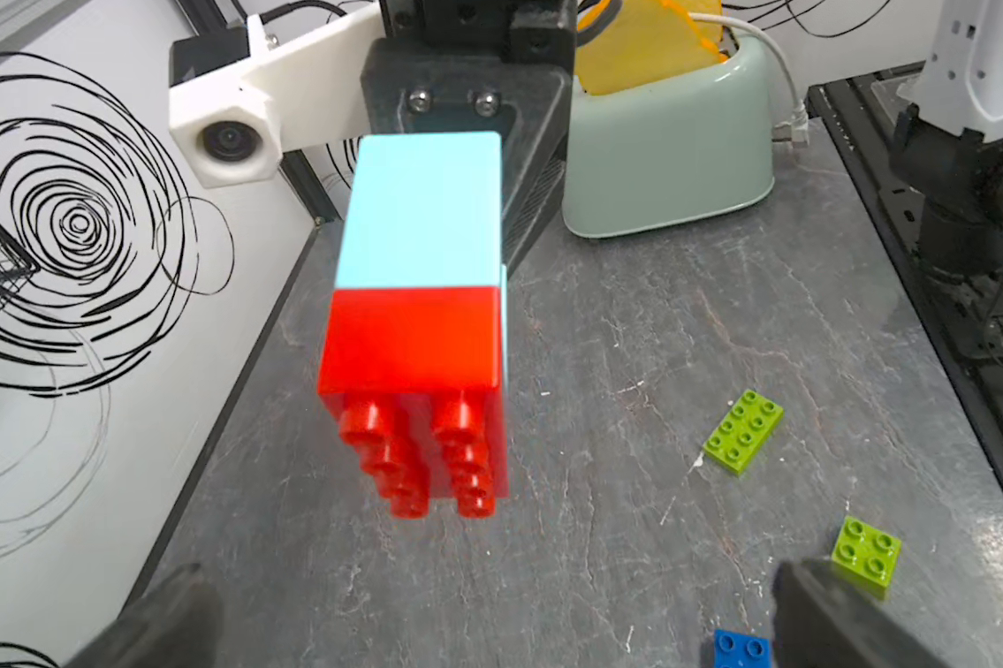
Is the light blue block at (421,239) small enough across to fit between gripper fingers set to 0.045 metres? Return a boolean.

true

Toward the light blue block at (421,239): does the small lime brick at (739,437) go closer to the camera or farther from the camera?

closer

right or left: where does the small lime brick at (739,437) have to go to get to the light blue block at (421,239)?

left

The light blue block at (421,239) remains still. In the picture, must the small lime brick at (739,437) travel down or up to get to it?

up

